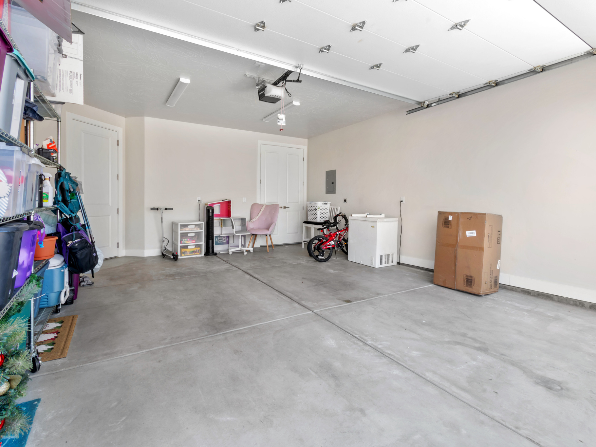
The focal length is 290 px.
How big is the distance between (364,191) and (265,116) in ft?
7.92

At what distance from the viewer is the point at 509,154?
3.61m

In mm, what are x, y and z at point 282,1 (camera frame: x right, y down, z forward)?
(-116, -1709, 2255)

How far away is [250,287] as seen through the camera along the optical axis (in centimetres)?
373

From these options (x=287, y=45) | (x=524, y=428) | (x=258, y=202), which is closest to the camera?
(x=524, y=428)

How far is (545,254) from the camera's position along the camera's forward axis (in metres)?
3.32

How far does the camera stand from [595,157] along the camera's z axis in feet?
9.66

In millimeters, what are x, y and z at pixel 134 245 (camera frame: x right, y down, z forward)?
(-3140, 423, 5724)

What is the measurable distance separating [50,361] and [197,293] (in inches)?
61.2

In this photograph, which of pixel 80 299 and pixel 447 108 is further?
pixel 447 108

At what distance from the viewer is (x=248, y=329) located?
2497 mm

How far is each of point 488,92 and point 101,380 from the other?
5.03 m

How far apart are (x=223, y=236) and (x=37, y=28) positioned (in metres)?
4.90

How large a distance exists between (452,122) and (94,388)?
16.2 ft

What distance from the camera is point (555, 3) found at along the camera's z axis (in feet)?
6.97

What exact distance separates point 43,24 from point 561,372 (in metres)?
3.75

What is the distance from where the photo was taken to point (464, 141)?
410 centimetres

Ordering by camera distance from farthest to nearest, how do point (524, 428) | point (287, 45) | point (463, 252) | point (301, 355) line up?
point (463, 252) > point (287, 45) > point (301, 355) > point (524, 428)

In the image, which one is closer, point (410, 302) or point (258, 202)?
point (410, 302)

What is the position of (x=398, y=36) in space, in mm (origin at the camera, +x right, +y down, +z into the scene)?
(945, -1756, 2718)

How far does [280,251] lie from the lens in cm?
642

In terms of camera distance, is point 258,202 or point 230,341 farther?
point 258,202

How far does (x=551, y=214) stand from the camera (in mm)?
3258
